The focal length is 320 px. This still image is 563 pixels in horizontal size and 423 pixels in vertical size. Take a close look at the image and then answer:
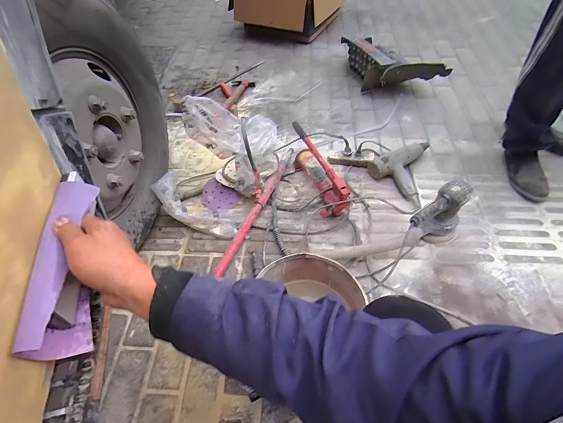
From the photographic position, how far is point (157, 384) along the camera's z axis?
2.694ft

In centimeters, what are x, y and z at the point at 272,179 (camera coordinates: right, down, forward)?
(-3.1, -11.9, 117.1)

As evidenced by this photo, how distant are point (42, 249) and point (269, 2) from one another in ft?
6.275

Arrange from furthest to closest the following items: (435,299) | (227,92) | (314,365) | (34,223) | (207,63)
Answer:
(207,63), (227,92), (435,299), (34,223), (314,365)

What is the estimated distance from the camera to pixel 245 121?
41.82 inches

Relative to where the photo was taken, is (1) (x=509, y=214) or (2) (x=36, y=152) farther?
(1) (x=509, y=214)

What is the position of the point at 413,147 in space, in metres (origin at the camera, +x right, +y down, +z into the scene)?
(0.504, -0.244, 1.213)

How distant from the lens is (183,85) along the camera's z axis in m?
1.742

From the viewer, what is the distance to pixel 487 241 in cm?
103.0

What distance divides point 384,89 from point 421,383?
5.349ft

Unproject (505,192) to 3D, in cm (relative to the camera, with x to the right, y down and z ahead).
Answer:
(81.6, -7.1, 116.3)

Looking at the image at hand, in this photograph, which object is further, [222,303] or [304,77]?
[304,77]

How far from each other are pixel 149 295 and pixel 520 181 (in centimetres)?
131.8

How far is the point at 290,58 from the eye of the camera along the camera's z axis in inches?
70.84

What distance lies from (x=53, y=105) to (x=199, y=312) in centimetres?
37.2

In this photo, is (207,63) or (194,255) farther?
(207,63)

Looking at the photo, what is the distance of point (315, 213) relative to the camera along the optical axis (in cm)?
111.9

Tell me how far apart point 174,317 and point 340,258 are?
2.222 ft

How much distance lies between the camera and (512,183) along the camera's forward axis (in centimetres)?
117.9

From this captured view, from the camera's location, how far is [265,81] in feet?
5.634

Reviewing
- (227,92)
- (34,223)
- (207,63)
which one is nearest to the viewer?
(34,223)

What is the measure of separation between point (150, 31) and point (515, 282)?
2.484m

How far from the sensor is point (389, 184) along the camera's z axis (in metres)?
1.180
